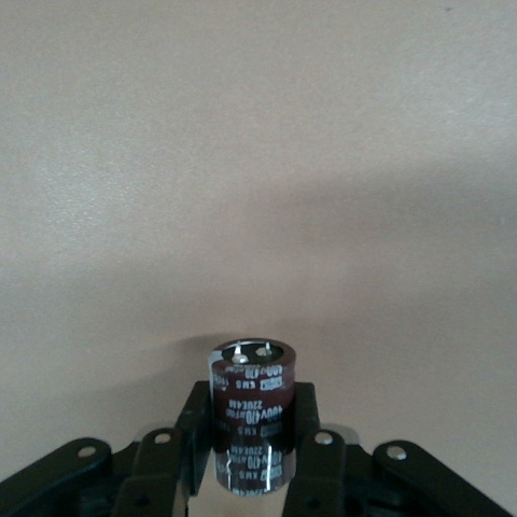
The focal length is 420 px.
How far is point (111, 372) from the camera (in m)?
0.19
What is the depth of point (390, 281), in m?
0.18
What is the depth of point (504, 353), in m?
0.19
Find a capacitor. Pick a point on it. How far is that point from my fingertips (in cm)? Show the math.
Where the fingertips would meet: at (252, 420), depth ≈ 16.4 cm
Capacitor: at (252, 371), depth ≈ 12.6 cm
Ahead = object depth - fingertip depth = 12.6 - 16.4 = -3.8 cm
Right of the fingertips ≈ 0.2 cm
Down from the fingertips ≈ -3.0 cm
Straight-line distance = √(ahead² + right² + down²) = √((-3.8)² + 0.2² + (-3.0)²) = 4.8 cm
